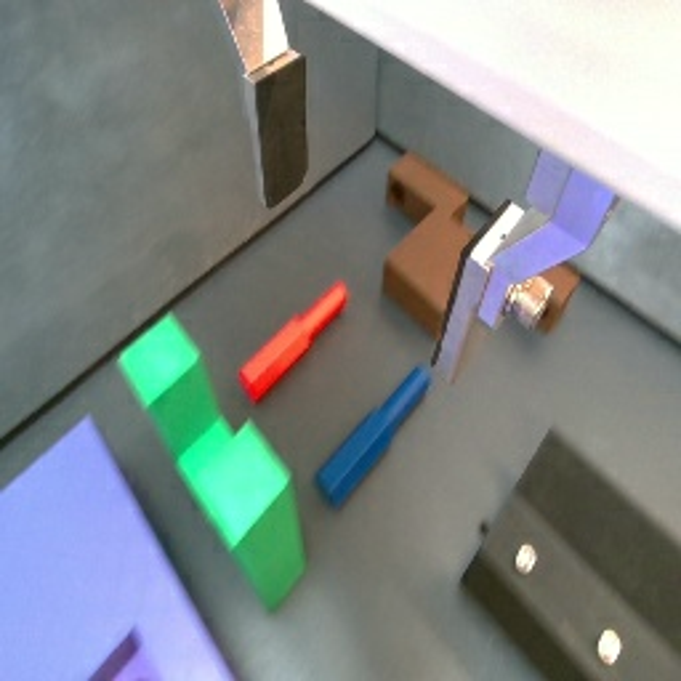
farther from lens, the spot at pixel [485, 554] or the spot at pixel [174, 113] ... The spot at pixel [174, 113].
farther from lens, the spot at pixel [43, 299] or the spot at pixel [474, 575] ... The spot at pixel [43, 299].
farther from lens, the spot at pixel [392, 232] or the spot at pixel [78, 490] ... The spot at pixel [392, 232].
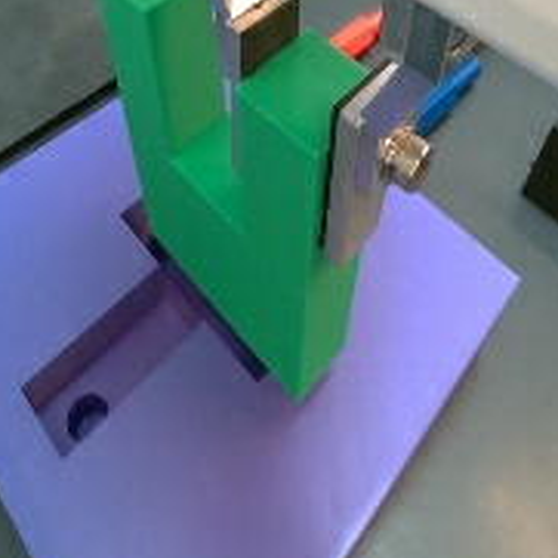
farther from lens, the spot at pixel [134, 306] or the spot at pixel [513, 140] ... The spot at pixel [513, 140].
farther from lens, the spot at pixel [285, 29] or the spot at pixel [254, 359] ... The spot at pixel [254, 359].
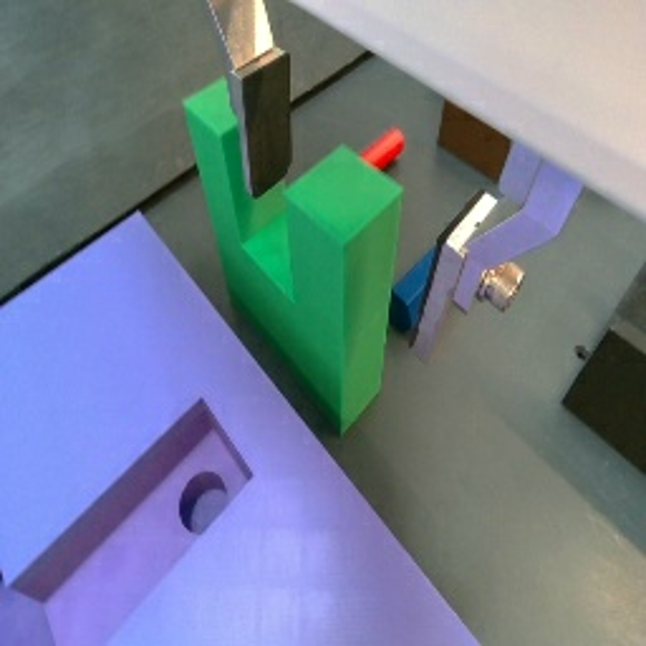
farther from lens, the spot at pixel [208, 556] or the spot at pixel [238, 218] ... The spot at pixel [238, 218].
farther from lens, the spot at pixel [129, 56] or the spot at pixel [56, 405] ... The spot at pixel [129, 56].
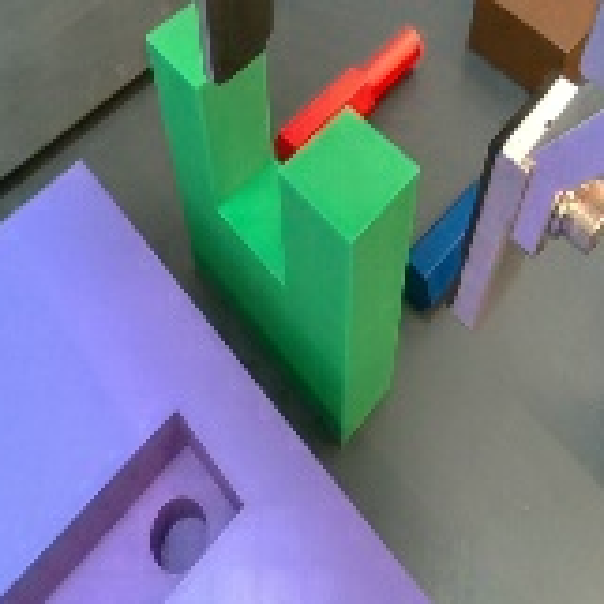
farther from lens, the spot at pixel [215, 298] or the spot at pixel [264, 174] ... The spot at pixel [215, 298].
farther from lens, the spot at pixel [515, 73] or the spot at pixel [200, 219] ... The spot at pixel [515, 73].
